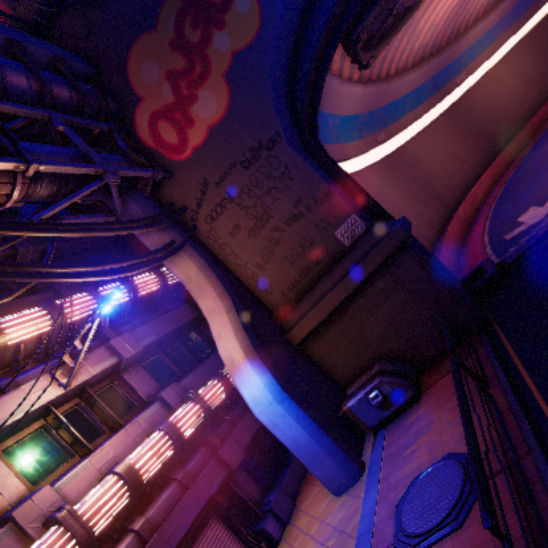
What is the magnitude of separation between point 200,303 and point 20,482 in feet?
20.7

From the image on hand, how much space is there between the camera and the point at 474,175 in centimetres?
3477

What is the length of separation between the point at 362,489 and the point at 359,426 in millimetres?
2206

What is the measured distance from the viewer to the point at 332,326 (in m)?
14.0

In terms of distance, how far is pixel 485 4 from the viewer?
123ft

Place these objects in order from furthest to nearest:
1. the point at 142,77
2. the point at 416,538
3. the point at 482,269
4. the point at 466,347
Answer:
the point at 482,269
the point at 142,77
the point at 466,347
the point at 416,538

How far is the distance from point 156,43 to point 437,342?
1347 centimetres

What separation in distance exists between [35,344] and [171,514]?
222 inches

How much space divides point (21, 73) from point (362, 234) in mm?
10513

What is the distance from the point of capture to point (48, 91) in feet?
40.0

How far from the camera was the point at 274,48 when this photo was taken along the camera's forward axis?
535 inches

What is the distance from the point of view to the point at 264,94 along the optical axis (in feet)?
45.1

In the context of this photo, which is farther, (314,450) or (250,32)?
(250,32)

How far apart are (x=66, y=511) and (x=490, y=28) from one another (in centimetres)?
4956

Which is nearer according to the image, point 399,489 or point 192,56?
point 399,489

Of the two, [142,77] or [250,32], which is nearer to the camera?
[250,32]

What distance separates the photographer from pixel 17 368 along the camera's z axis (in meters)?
11.2

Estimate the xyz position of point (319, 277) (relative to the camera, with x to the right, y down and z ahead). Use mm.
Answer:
(1605, 122, 14280)

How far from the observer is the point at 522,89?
135ft

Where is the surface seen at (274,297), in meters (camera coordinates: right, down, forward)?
(0.09, 0.83, 14.94)

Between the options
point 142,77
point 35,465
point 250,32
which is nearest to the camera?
point 35,465

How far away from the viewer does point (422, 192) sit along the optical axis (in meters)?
29.1

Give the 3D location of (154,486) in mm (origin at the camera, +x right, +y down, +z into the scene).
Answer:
(-3095, 5593, 11315)
